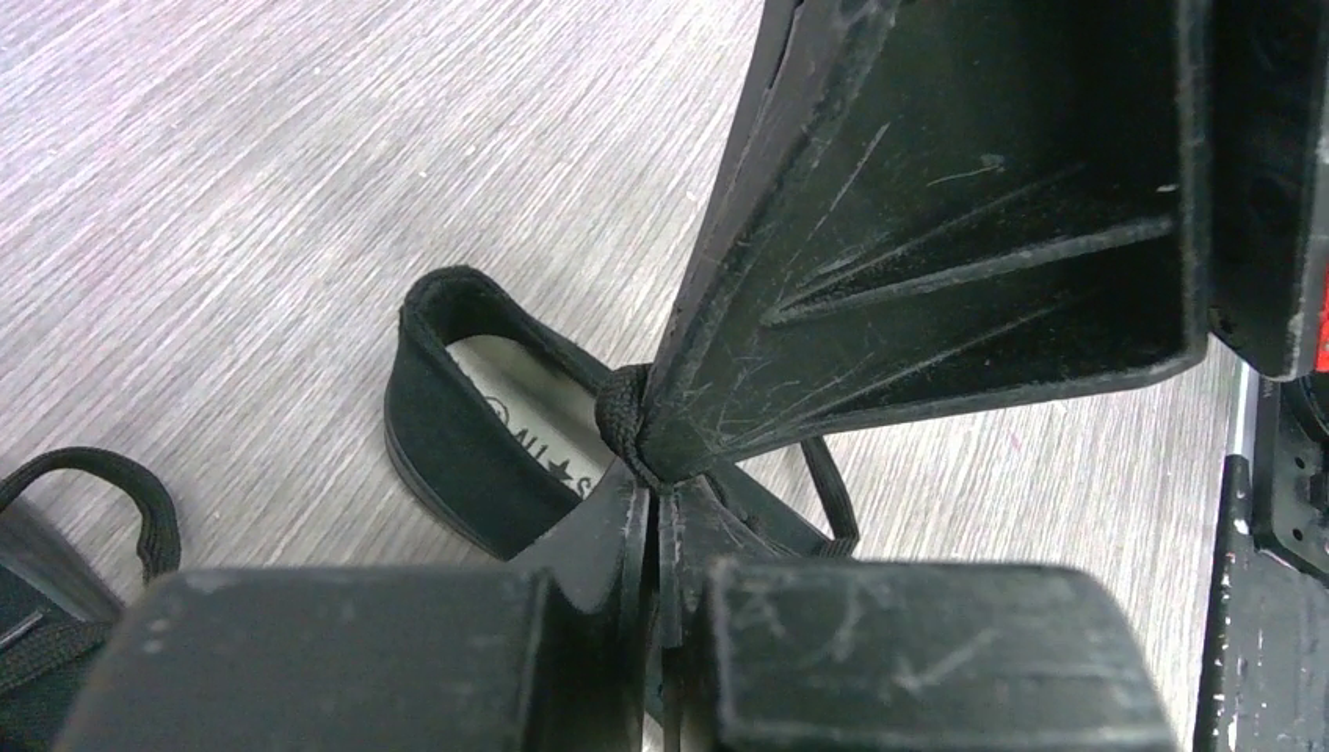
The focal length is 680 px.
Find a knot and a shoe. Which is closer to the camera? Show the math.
Knot: pixel (621, 398), depth ~ 11.7 cm
Shoe: pixel (57, 603), depth ~ 15.7 cm
Depths: 11.7 < 15.7
Answer: knot
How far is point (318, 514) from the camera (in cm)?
20.6
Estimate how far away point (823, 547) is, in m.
0.22
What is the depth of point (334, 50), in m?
0.26
